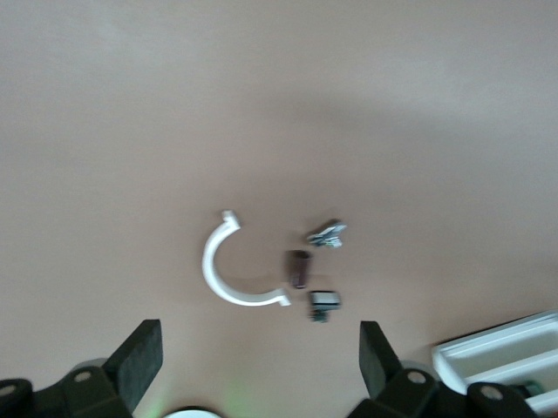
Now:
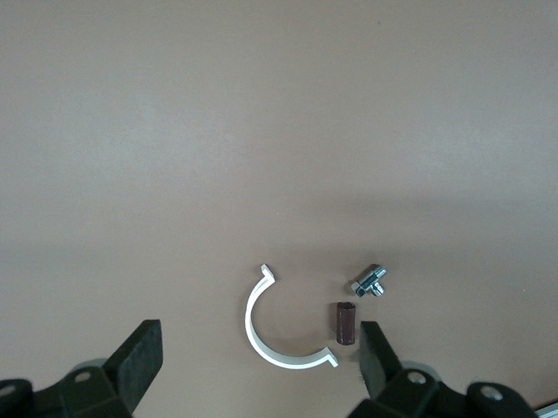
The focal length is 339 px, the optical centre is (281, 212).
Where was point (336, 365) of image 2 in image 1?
[287, 304]
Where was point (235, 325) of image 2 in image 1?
[196, 264]
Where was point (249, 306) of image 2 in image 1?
[212, 249]
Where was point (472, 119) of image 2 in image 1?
[452, 86]
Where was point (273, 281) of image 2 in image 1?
[237, 228]
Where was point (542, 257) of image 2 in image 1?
[483, 223]
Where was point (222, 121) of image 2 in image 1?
[192, 54]
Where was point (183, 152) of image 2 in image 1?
[146, 85]
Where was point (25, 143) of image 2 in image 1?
out of view
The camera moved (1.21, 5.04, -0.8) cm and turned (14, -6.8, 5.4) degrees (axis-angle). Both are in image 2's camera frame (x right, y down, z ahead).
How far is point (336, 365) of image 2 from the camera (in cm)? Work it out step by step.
In image 1: (287, 304)
Lens distortion: small
Corrected for the turn = (287, 304) rotated by (-14, 6.8, -5.4) degrees = (344, 400)
Disparity in y = 400 - 365 = 35 px
Pixels from centre = 400 - 212 = 188 px
Depth = (focal length × move down - pixels from centre × move ahead) / disparity = (339 × 5.04 - 188 × (-0.8)) / 35 = (1708.56 - (-150.4)) / 35 = 1858.96 / 35 = 53.1 cm
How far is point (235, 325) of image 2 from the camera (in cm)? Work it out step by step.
In image 1: (196, 264)
Lens distortion: small
Corrected for the turn = (196, 264) rotated by (-14, 6.8, -5.4) degrees = (243, 358)
Disparity in y = 358 - 325 = 33 px
Pixels from centre = 358 - 212 = 146 px
Depth = (focal length × move down - pixels from centre × move ahead) / disparity = (339 × 5.04 - 146 × (-0.8)) / 33 = (1708.56 - (-116.8)) / 33 = 1825.36 / 33 = 55.3 cm
